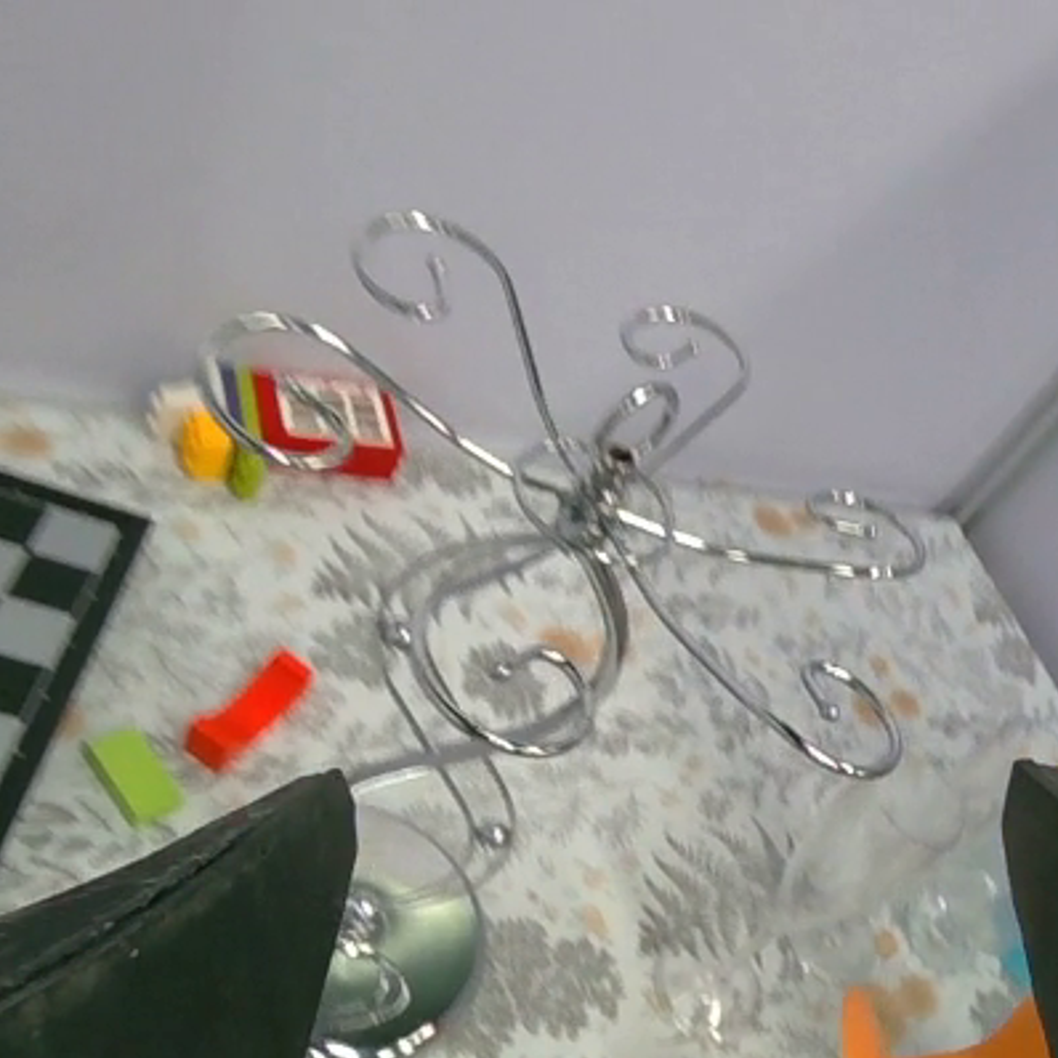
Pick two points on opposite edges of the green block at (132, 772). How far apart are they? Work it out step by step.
Real size ≈ 5.1 cm
Edge pixels: (107, 735), (160, 815)
Apparent size = √((160 - 107)² + (815 - 735)²) = 96 px
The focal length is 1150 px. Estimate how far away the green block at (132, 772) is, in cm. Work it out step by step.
Distance from the camera = focal length × real size / apparent size = 1150 × 5.1 / 96 = 61.1 cm
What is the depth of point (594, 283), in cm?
80.3
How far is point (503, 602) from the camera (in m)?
0.789
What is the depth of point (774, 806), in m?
0.788
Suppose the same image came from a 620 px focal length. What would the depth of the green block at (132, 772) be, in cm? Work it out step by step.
Distance from the camera = focal length × real size / apparent size = 620 × 5.1 / 96 = 32.9 cm
